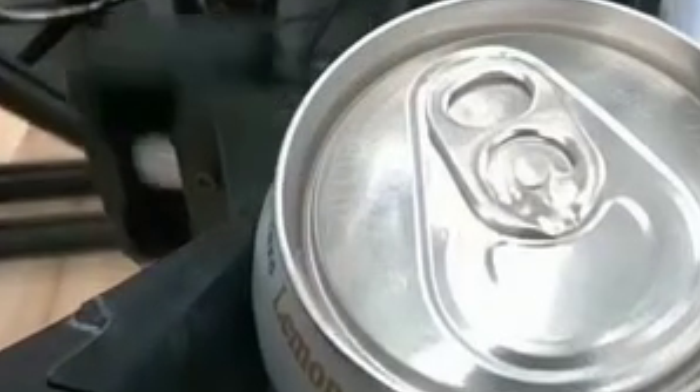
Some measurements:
How far back from the lens is the point at (36, 8) in mm?
2085 mm
What is the true 3D distance from the point at (226, 139) to the point at (604, 165) in mm?
83 mm
Estimate the camera's range to the point at (604, 165). Measure in mm.
79 mm
Estimate the distance that separates the point at (637, 109) and the point at (407, 221). Measure in mm.
29 mm
How far back from the lens is the point at (637, 109) in mm?
82 mm
What is the Euclidean distance between the point at (36, 8) and the point at (579, 57) in mm?
2222 mm
What's the extra depth of the point at (243, 48) beyond the point at (579, 57) in mm?
74 mm
